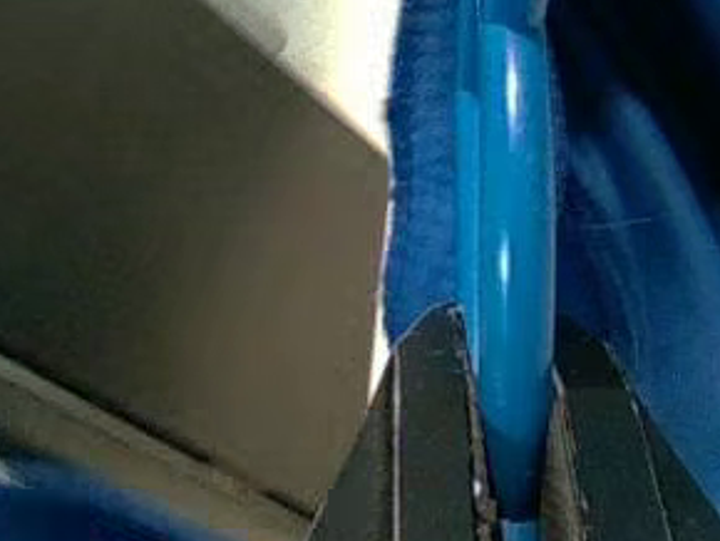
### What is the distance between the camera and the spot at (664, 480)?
~3.1 in

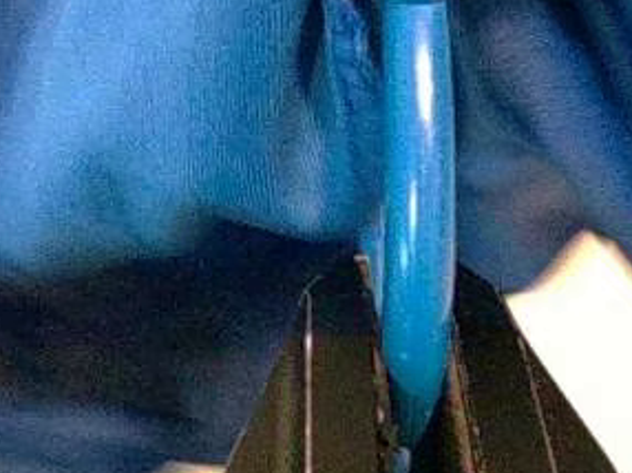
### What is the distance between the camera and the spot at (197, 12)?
~3.9 in

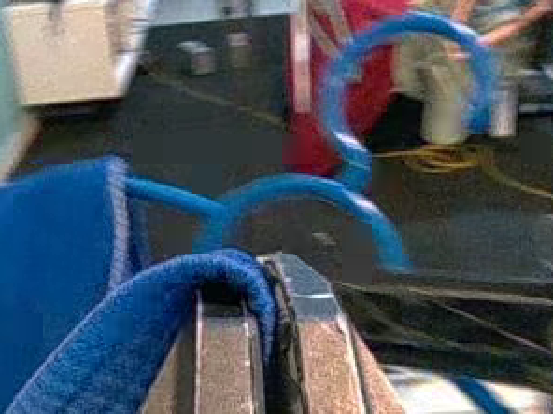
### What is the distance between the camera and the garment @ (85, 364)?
~4.2 in

